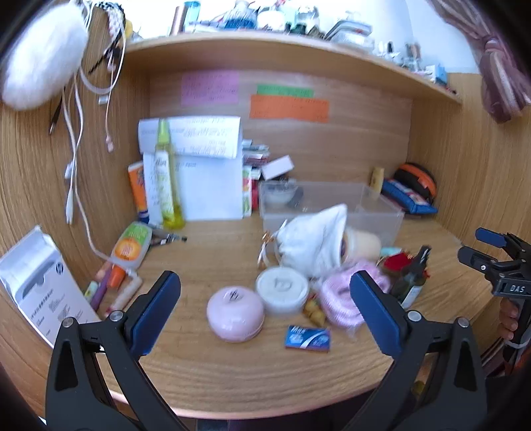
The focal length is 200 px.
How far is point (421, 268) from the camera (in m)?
0.193
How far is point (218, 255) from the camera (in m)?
0.321
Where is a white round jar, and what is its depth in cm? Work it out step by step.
Location: (282, 290)
Edges: (255, 290), (309, 290)
Apparent span = 309 − 255 = 54 px
Real span ≈ 6.2 cm
Distance from the camera = focal length × real span ÷ apparent span = 200 × 6.2 ÷ 54 = 23.0 cm
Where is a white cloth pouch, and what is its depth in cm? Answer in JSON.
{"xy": [315, 242], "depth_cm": 26.1}
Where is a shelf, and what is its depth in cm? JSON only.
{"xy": [265, 50], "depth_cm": 27.9}
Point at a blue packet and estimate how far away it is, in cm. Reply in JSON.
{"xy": [308, 338], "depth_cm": 18.4}
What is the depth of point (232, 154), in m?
0.325
